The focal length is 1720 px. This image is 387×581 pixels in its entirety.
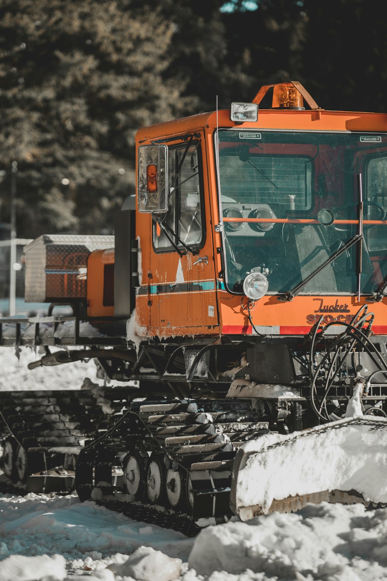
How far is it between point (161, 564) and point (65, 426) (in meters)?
9.48

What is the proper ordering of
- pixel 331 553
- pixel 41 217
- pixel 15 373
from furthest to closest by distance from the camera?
pixel 41 217 > pixel 15 373 > pixel 331 553

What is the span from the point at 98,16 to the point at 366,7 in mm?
12970

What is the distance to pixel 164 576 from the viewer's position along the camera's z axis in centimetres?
941

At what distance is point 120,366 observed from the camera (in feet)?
65.4

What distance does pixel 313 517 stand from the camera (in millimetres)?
9937

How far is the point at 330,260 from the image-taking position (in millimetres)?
14594

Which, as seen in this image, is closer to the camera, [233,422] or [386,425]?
[386,425]

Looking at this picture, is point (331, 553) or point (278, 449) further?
point (278, 449)

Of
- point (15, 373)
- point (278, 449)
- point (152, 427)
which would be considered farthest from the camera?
point (15, 373)

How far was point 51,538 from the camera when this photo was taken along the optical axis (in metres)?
12.2

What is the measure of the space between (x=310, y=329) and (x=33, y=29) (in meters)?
43.2

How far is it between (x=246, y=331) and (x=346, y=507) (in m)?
3.89

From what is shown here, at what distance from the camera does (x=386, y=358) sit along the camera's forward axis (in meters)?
14.3

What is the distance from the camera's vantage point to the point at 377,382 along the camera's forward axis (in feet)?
46.2

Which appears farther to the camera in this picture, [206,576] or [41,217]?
[41,217]

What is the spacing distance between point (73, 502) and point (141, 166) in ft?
10.3

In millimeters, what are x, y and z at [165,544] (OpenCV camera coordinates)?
(-188, 1721, 11719)

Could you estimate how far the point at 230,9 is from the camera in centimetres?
7381

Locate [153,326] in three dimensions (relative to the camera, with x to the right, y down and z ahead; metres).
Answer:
(-0.37, 0.33, 15.92)

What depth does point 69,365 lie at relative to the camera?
35.2 meters

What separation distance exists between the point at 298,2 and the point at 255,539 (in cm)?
6440

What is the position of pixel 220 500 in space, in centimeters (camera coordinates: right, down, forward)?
(19, 148, 1220)
